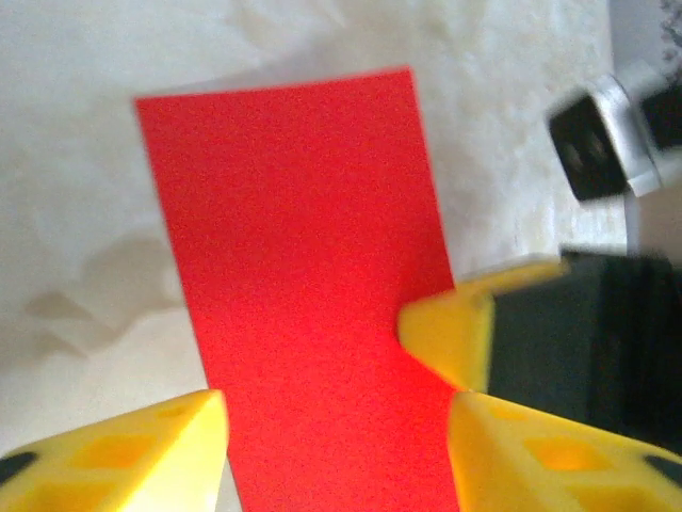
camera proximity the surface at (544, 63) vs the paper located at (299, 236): The paper located at (299, 236).
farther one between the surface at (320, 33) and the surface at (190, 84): The surface at (320, 33).
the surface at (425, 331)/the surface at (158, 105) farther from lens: The surface at (425, 331).
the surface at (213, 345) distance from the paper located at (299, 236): 48 mm.
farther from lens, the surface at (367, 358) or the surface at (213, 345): The surface at (367, 358).
